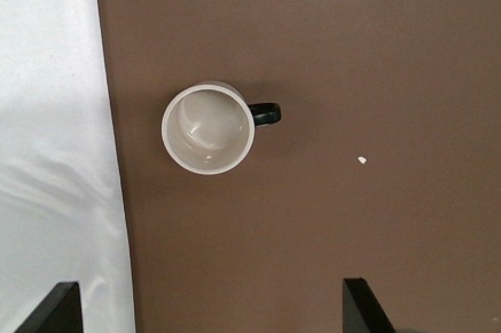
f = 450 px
**The cup sideways from the fingers: how far, in cm?**
Probably 2.7 centimetres to the left.

**how far ahead along the gripper direction is the cup
(Unit: cm)**
37.8 centimetres forward.

**To center the gripper's aim on the cup, which vertical direction in the camera picture?**
The answer is up.

